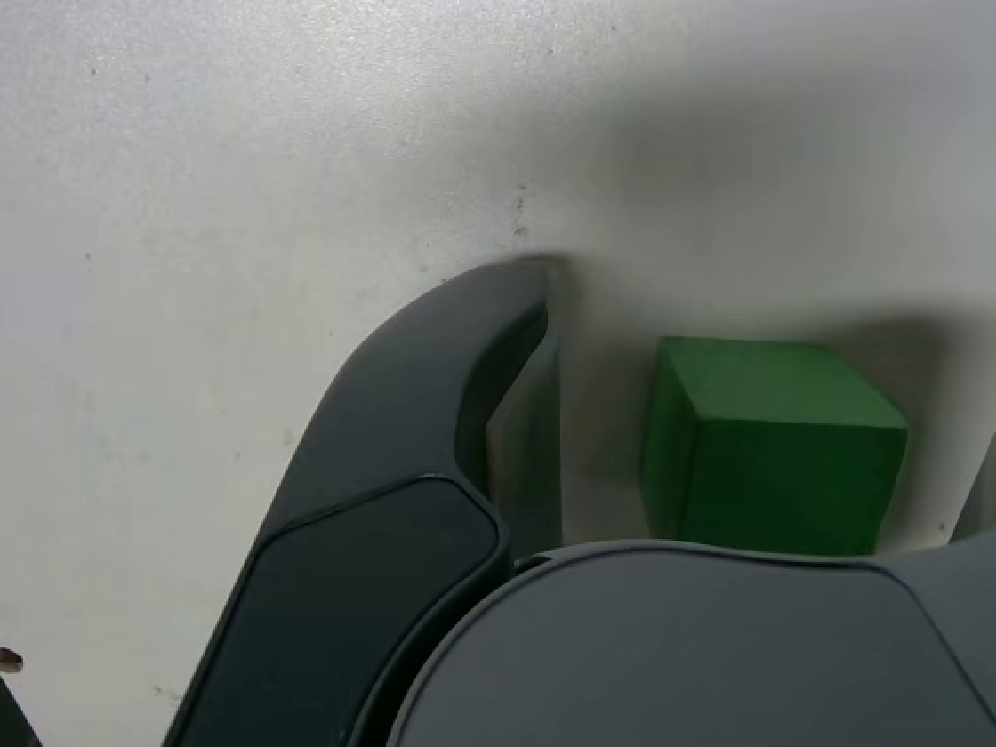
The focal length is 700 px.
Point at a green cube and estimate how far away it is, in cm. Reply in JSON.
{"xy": [774, 447], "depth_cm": 12.1}
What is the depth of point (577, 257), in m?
0.149
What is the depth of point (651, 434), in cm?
15.5
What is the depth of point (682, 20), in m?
0.131
